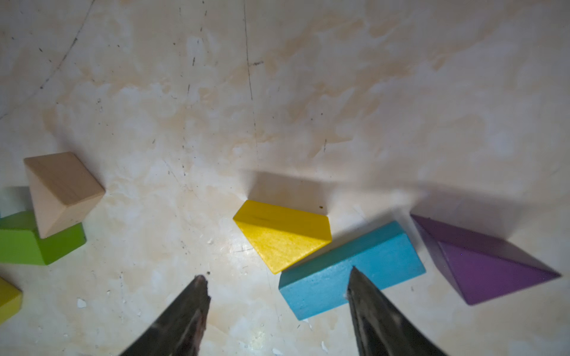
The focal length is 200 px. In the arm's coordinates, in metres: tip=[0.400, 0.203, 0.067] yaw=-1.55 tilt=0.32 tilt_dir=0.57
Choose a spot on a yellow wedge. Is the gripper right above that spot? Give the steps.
Yellow wedge: pixel (284, 238)
Going straight down, the gripper lands at: (287, 257)
Offset right in the image ≈ -0.002 m
Offset up in the image ≈ 0.012 m
Image right, in the arm's axes = (cos(yaw), sin(yaw)) = (cos(-1.55), sin(-1.55)) = (0.021, -1.000)
Image up, in the arm's axes = (-sin(yaw), cos(yaw)) = (1.000, 0.021)
Move = offset right × image right + offset up × image up = -0.002 × (0.021, -1.000) + 0.012 × (1.000, 0.021) = (0.012, 0.002) m
New position = tip + move = (0.400, 0.203) + (0.012, 0.002) = (0.412, 0.205) m
Length of the move = √(0.012² + 0.002²) = 0.012 m
Lined up (within 0.02 m)? 0.012 < 0.02, so yes
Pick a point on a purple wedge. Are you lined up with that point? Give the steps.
Purple wedge: pixel (487, 270)
Going straight down, the gripper lands at: (287, 257)
Offset right in the image ≈ 0.104 m
Offset up in the image ≈ 0.002 m
Image right, in the arm's axes = (cos(yaw), sin(yaw)) = (cos(-1.55), sin(-1.55)) = (0.021, -1.000)
Image up, in the arm's axes = (-sin(yaw), cos(yaw)) = (1.000, 0.021)
Move = offset right × image right + offset up × image up = 0.104 × (0.021, -1.000) + 0.002 × (1.000, 0.021) = (0.004, -0.104) m
New position = tip + move = (0.400, 0.203) + (0.004, -0.104) = (0.404, 0.099) m
Length of the move = √(0.004² + (-0.104)²) = 0.104 m
Lined up (within 0.02 m)? 0.104 ≥ 0.02, so no
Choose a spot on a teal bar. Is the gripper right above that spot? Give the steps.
Teal bar: pixel (385, 255)
Going straight down, the gripper lands at: (287, 257)
Offset right in the image ≈ 0.059 m
Offset up in the image ≈ -0.002 m
Image right, in the arm's axes = (cos(yaw), sin(yaw)) = (cos(-1.55), sin(-1.55)) = (0.021, -1.000)
Image up, in the arm's axes = (-sin(yaw), cos(yaw)) = (1.000, 0.021)
Move = offset right × image right + offset up × image up = 0.059 × (0.021, -1.000) + (-0.002) × (1.000, 0.021) = (-0.001, -0.059) m
New position = tip + move = (0.400, 0.203) + (-0.001, -0.059) = (0.399, 0.144) m
Length of the move = √((-0.001)² + (-0.059)²) = 0.059 m
Lined up (within 0.02 m)? 0.059 ≥ 0.02, so no
